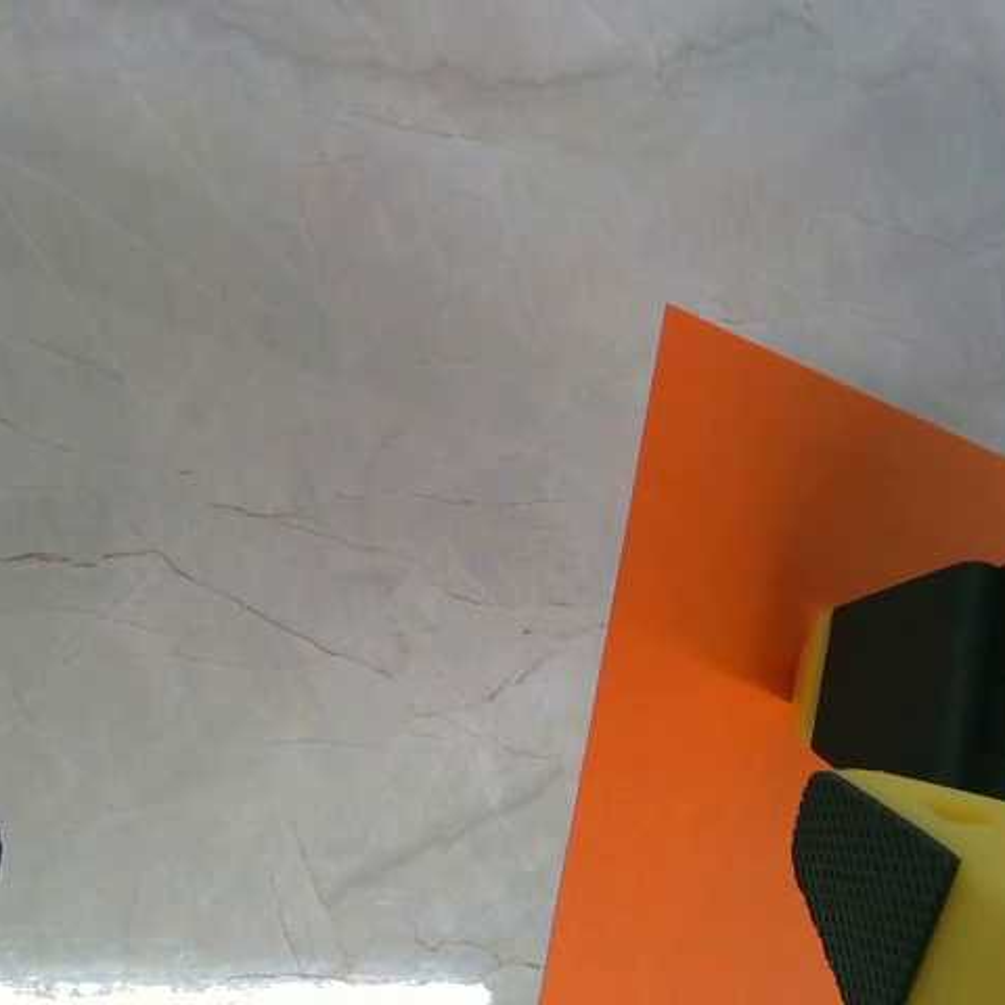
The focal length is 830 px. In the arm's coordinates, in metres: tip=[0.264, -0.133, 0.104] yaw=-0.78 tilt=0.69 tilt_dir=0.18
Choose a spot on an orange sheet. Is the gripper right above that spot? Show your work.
Orange sheet: pixel (790, 497)
Spot straight below the gripper: (212, 710)
Offset right in the image ≈ 0.167 m
Offset up in the image ≈ 0.050 m
Image right, in the arm's axes = (cos(yaw), sin(yaw)) = (cos(-0.78), sin(-0.78)) = (0.711, -0.703)
Image up, in the arm's axes = (-sin(yaw), cos(yaw)) = (0.703, 0.711)
Move = offset right · image right + offset up · image up = 0.167 · (0.711, -0.703) + 0.050 · (0.703, 0.711) = (0.154, -0.082) m
New position = tip + move = (0.264, -0.133) + (0.154, -0.082) = (0.418, -0.215) m
Length of the move = √(0.154² + (-0.082)²) = 0.174 m
Lined up (within 0.02 m)? 0.174 ≥ 0.02, so no
